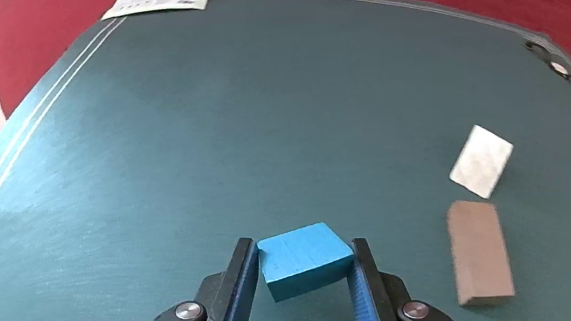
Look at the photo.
Operator: Imagine looking back at the camera from the far side of the scene. Would the brown block at (480, 252) be on your right or left compared to the blue block at (305, 260)?
Robot: Left
Operator: To tow the white wedge toward the nearer side edge of the picture, do you pull it left?
Robot: No
Operator: Going left to right through the image, is the blue block at (305, 260) the first of the white wedge and the blue block at (305, 260) you would count?
Robot: Yes
Operator: Would the white wedge need a longer hook than the blue block at (305, 260) to pull it in to the camera?
Robot: Yes
Operator: If you set aside whichever of the blue block at (305, 260) and the white wedge is farther from the camera, is the blue block at (305, 260) what remains?
Robot: Yes
Operator: After a quarter turn clockwise of the image, which of the brown block at (480, 252) or the white wedge lies closer to the right edge?
Robot: The white wedge
